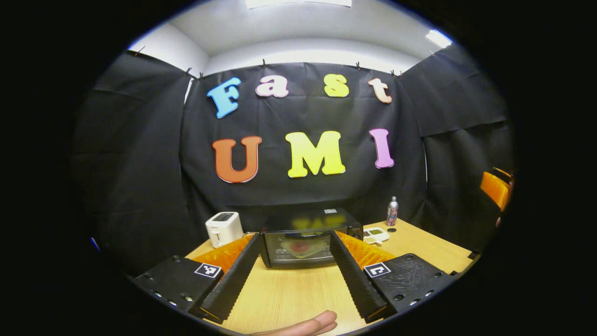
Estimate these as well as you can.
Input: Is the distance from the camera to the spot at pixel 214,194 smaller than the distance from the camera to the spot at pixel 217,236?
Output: No.
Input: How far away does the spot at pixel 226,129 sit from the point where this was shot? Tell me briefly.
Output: About 79.5 cm from the camera.
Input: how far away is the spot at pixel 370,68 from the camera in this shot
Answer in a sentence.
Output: I'd say 86.2 cm.
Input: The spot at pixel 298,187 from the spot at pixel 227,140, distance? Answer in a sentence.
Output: My estimate is 51.7 cm.
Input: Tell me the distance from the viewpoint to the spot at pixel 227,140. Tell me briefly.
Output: Maybe 79.1 cm.
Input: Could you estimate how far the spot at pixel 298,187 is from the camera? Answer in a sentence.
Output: That's 81.8 cm.
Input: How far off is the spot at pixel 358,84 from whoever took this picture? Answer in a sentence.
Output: It's 86.1 cm away.
